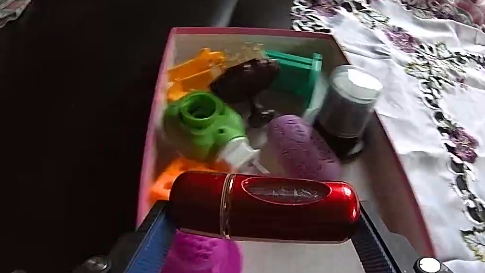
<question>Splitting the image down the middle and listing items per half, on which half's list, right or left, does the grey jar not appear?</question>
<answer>left</answer>
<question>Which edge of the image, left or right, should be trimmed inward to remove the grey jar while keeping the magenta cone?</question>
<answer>right</answer>
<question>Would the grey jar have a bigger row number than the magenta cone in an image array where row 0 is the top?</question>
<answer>no</answer>
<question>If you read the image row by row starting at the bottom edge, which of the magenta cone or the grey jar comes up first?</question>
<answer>the magenta cone</answer>
